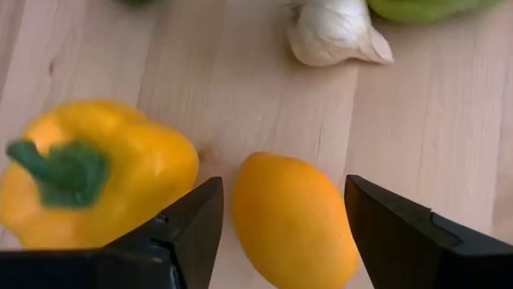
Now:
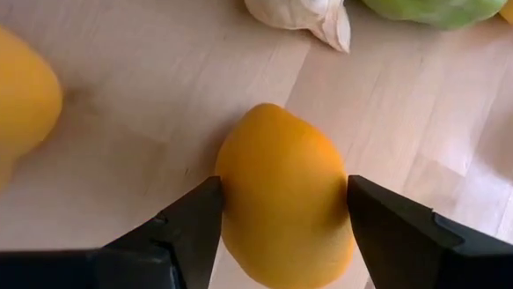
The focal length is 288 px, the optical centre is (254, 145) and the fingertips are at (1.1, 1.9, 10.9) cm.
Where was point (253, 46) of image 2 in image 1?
[311, 84]
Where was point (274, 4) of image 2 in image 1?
[315, 52]
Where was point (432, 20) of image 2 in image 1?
[461, 9]
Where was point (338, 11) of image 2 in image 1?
[370, 37]
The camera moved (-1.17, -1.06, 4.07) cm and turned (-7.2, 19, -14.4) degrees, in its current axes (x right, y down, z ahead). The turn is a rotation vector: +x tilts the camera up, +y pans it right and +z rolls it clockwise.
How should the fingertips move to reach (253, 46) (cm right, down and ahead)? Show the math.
Match in image 1: (311, 84)
Lens distortion: small
Corrected for the turn = (311, 84) rotated by (7.2, -19, 14.4) degrees = (234, 51)
Shift in x = 234 - 253 = -19 px
Pixels from centre = 234 - 254 = -20 px
Depth = (focal length · move right - pixels from centre · move ahead) / shift = (288 · (-1.17) - (-20) · 4.07) / (-19) = (-336.96 - (-81.4)) / (-19) = -255.56 / (-19) = 13.5 cm
Right of the camera = (x - centre x) · depth / focal length = (253 - 254) · 13.5 / 288 = 0.0 cm
Down from the camera = (y - centre y) · depth / focal length = (46 - 145) · 13.5 / 288 = -4.6 cm
Offset = (right, down, depth) - fingertips = (0.0, -4.6, 13.5) - (1.1, 1.9, 10.9) = (-1.1, -6.5, 2.6) cm
Would the fingertips close on that exact spot? no
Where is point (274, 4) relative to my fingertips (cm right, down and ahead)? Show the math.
Match in image 1: (315, 52)
Lens distortion: small
Corrected for the turn = (315, 52) rotated by (7.2, -19, 14.4) degrees = (246, 20)
Shift in x = 246 - 274 = -28 px
Pixels from centre = 246 - 254 = -8 px
Depth = (focal length · move right - pixels from centre · move ahead) / shift = (288 · (-1.17) - (-8) · 4.07) / (-28) = (-336.96 - (-32.56)) / (-28) = -304.4 / (-28) = 10.9 cm
Right of the camera = (x - centre x) · depth / focal length = (274 - 254) · 10.9 / 288 = 0.8 cm
Down from the camera = (y - centre y) · depth / focal length = (4 - 145) · 10.9 / 288 = -5.3 cm
Offset = (right, down, depth) - fingertips = (0.8, -5.3, 10.9) - (1.1, 1.9, 10.9) = (-0.3, -7.2, 0.0) cm
Would the fingertips close on that exact spot? no
